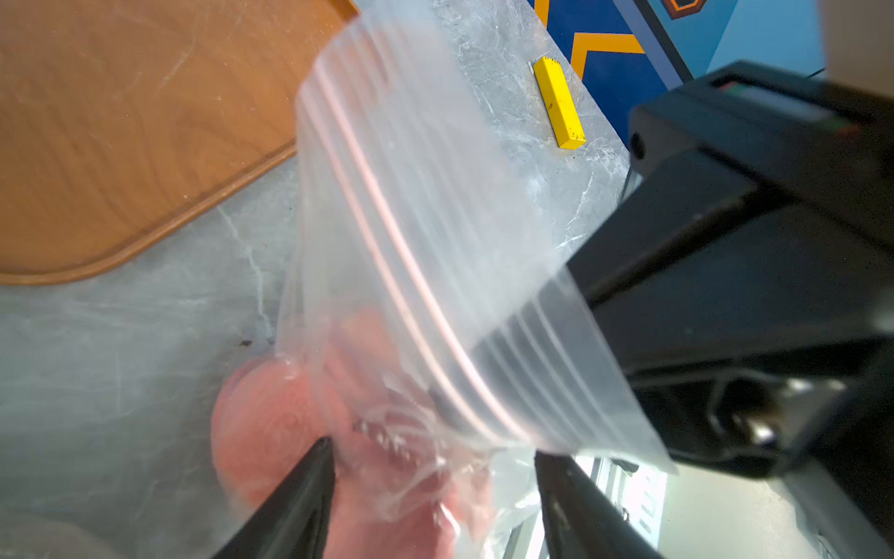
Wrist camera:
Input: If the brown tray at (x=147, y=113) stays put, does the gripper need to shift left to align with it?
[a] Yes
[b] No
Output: [a] Yes
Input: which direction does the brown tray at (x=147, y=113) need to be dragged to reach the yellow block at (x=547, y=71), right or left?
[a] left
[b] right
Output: [b] right
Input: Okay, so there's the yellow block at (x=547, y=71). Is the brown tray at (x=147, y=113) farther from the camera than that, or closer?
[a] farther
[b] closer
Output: [b] closer
